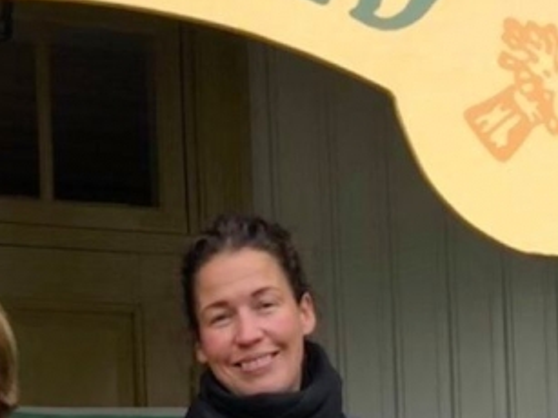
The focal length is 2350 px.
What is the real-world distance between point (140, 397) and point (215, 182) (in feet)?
1.89

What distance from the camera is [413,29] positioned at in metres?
4.06

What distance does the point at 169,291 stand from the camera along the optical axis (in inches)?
232

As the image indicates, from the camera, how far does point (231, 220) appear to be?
3885 millimetres

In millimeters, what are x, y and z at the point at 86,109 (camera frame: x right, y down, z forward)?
(-492, -253, 5989)

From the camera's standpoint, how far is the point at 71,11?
5.92 meters

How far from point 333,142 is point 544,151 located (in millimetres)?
1976

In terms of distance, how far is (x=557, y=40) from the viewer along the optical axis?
4183 mm

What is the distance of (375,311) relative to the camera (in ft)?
19.9

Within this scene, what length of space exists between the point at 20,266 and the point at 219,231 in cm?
198

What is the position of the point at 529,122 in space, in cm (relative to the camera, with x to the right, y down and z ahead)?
(44, -15, 413)

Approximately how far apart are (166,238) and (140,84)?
0.41 metres

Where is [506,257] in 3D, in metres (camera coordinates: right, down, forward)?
(0.61, 0.13, 6.31)

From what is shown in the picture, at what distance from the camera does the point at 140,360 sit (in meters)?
5.85

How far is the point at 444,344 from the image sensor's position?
6175 millimetres

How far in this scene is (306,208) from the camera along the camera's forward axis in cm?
604

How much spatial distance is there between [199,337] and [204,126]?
217 cm

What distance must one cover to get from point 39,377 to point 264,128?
879 mm
